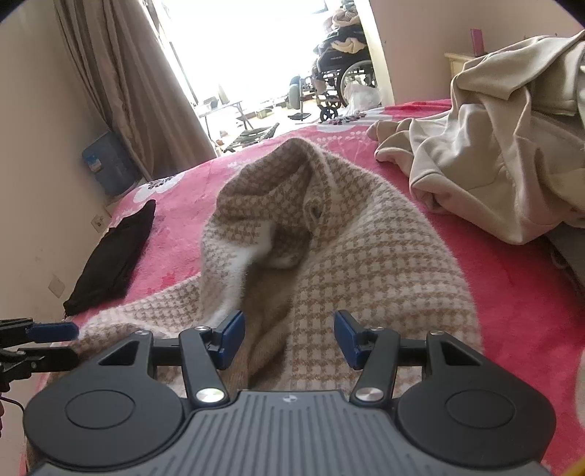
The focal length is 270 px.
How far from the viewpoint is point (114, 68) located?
102.9 centimetres

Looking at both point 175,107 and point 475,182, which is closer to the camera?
point 475,182

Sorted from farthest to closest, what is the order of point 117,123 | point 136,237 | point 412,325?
point 117,123
point 136,237
point 412,325

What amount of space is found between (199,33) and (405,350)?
3287 mm

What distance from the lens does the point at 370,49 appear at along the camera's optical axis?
4.399 ft

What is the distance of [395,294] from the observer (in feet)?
0.719

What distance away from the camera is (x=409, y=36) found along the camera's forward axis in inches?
42.14

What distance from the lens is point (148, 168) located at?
148.9cm

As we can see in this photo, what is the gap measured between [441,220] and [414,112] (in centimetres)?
46.1

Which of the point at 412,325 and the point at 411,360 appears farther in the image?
the point at 412,325

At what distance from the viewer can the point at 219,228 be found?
380 mm

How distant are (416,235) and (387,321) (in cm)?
9.5

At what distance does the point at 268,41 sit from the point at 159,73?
171.4 cm

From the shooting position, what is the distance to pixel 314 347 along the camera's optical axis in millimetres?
227

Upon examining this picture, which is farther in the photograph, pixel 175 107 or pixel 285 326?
pixel 175 107

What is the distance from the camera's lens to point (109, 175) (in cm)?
129.9

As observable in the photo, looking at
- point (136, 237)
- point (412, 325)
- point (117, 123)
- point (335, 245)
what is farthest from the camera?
point (117, 123)

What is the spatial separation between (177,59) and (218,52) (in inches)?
24.20

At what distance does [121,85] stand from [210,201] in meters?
1.291

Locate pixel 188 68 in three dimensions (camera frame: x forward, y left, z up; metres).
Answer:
(2.031, 1.019, 1.806)

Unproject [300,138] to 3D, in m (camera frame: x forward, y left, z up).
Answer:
(0.318, -0.010, 0.145)

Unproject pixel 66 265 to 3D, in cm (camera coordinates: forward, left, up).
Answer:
(105.1, 119.7, -6.0)

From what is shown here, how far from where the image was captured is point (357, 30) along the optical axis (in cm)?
133.9
